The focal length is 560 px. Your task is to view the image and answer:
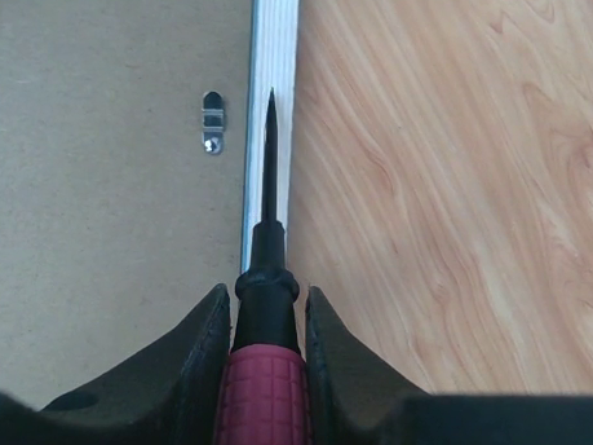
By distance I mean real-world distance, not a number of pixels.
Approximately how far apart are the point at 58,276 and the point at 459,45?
190 mm

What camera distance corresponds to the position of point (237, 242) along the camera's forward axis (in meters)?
0.219

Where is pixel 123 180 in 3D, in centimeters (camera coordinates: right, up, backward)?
(-6.5, 1.6, -20.7)

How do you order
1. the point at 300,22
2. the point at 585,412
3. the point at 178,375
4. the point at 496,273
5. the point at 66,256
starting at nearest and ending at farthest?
the point at 585,412, the point at 178,375, the point at 66,256, the point at 300,22, the point at 496,273

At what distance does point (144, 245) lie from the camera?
21.0 cm

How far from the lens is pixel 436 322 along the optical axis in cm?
24.5

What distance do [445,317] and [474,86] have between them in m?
0.103

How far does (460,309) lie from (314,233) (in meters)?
0.076

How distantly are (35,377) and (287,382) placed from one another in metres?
0.132

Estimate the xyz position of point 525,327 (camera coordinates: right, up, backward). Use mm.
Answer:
(105, -48, -256)

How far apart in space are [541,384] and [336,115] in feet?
0.516

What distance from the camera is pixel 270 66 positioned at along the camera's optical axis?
0.699ft

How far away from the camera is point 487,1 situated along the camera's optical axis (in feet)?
0.807

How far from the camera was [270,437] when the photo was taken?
0.334ft

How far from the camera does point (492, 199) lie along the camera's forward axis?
0.819 ft

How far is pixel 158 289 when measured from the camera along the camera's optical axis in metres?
0.211

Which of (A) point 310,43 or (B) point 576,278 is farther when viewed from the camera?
(B) point 576,278

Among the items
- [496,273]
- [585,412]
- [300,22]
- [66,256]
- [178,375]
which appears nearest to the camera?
[585,412]

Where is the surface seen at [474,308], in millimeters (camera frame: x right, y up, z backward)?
(80, -39, -249)

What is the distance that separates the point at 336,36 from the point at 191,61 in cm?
6.2

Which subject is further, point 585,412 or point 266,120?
point 266,120

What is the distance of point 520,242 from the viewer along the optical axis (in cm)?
25.3

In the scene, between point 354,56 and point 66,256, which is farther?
point 354,56
